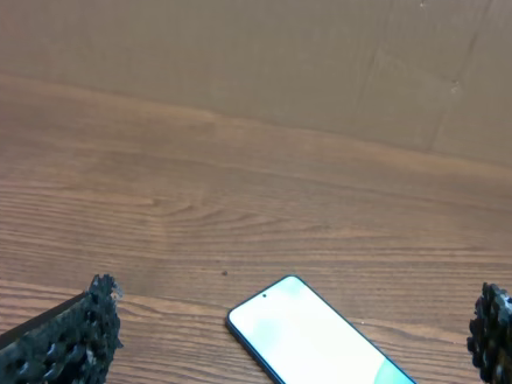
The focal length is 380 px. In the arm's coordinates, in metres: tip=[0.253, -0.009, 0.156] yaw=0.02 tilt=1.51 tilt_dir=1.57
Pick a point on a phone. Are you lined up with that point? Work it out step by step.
Phone: at (306, 344)
Spot straight below the gripper: below the image
Offset right in the image ≈ 0.044 m
Offset up in the image ≈ 0.110 m
Image right, in the arm's axes = (cos(yaw), sin(yaw)) = (cos(0.02), sin(0.02)) = (1.000, 0.020)
Image up, in the arm's axes = (-sin(yaw), cos(yaw)) = (-0.020, 1.000)
Move = offset right × image right + offset up × image up = 0.044 × (1.000, 0.020) + 0.110 × (-0.020, 1.000) = (0.042, 0.111) m
Target = tip + move = (0.253, -0.009) + (0.042, 0.111) = (0.295, 0.102) m
Distance to move = √(0.042² + 0.111²) = 0.119 m
Lined up (within 0.02 m)? 0.119 ≥ 0.02, so no
